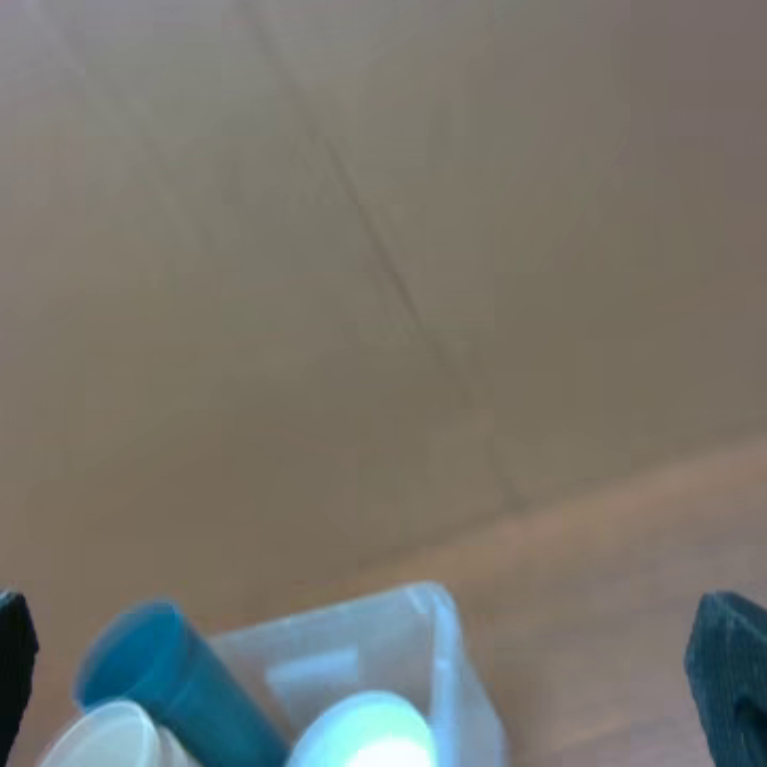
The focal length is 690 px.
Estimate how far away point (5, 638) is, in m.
0.088
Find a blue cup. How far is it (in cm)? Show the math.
Pixel: (148, 635)
Edges: (96, 640), (268, 724)
Size in pixels = √((268 − 96)² + (724 − 640)²) = 191 px
Actual size ≈ 14.9 cm
Distance from the camera = focal length × actual size / size in pixels = 690 × 14.9 / 191 = 53.8 cm
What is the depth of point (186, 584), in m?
0.835
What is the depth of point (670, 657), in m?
0.512
